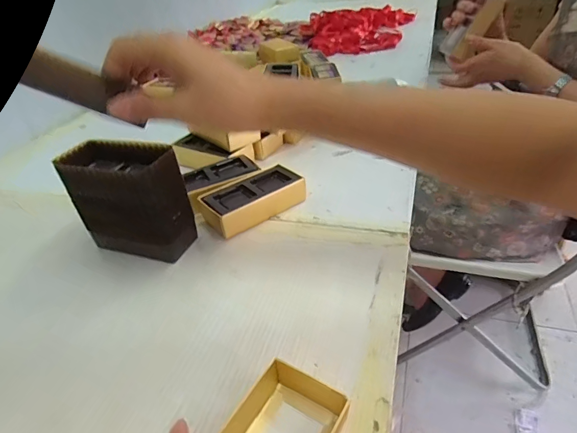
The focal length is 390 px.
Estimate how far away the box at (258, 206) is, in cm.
46.2
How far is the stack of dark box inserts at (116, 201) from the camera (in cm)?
41.2
